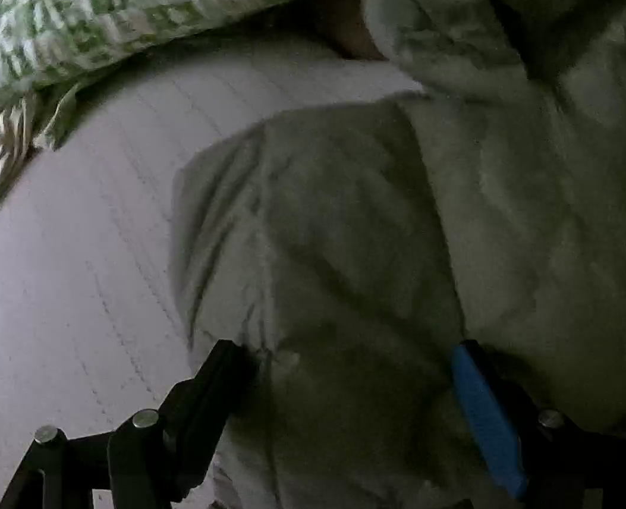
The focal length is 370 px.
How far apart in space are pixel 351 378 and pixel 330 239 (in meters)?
0.05

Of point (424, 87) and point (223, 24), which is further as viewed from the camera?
point (223, 24)

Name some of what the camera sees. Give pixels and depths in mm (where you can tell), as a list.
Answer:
- pale bed sheet (67, 295): 211 mm
- large olive-green padded jacket (495, 247)

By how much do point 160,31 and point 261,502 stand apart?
335mm

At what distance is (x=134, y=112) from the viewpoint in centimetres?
29.4

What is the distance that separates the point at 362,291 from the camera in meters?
0.13

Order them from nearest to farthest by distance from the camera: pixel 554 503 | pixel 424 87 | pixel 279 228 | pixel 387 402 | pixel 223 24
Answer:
pixel 554 503
pixel 387 402
pixel 279 228
pixel 424 87
pixel 223 24

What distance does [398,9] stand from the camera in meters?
0.19

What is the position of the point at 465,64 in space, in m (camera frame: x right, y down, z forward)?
(0.096, -0.123, 0.199)

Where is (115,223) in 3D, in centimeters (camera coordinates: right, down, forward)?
(-14.0, -2.1, 23.3)

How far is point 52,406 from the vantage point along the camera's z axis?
0.17m

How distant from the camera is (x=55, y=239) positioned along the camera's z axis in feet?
0.78

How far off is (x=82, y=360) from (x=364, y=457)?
0.581 feet

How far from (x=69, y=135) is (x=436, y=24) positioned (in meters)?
0.35

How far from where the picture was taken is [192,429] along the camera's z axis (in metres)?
0.08

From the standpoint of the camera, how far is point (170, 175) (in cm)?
24.6

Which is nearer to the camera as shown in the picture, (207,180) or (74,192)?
(207,180)

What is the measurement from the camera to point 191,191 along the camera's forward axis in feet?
0.56
